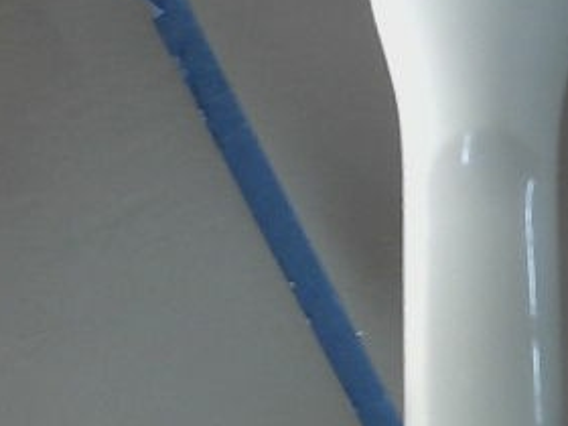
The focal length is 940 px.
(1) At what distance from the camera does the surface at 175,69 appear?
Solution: approximately 238 mm
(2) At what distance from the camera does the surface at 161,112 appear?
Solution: approximately 240 mm
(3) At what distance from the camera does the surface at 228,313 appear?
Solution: approximately 246 mm
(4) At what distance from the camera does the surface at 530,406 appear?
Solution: approximately 136 mm
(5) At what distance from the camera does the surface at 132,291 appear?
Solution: approximately 248 mm
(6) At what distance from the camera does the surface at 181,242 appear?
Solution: approximately 245 mm
